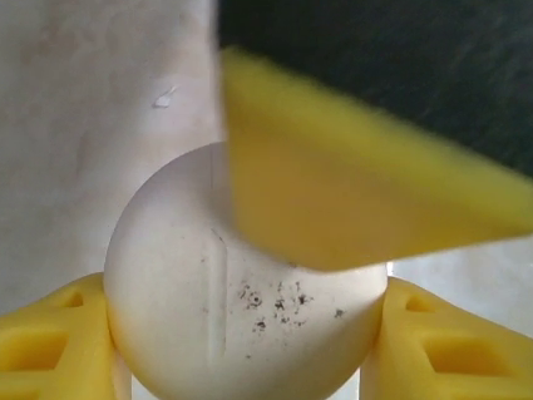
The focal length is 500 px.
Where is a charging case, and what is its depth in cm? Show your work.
Location: (225, 315)
Edge pixels: (120, 219), (343, 384)
Size in pixels = √((343 - 120)² + (384 - 219)²) = 277 px
Actual size ≈ 4.6 cm
Distance from the camera = focal length · actual size / size in pixels = 500 · 4.6 / 277 = 8.3 cm
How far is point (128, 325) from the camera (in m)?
0.077
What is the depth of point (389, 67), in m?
0.041
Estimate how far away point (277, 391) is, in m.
0.078
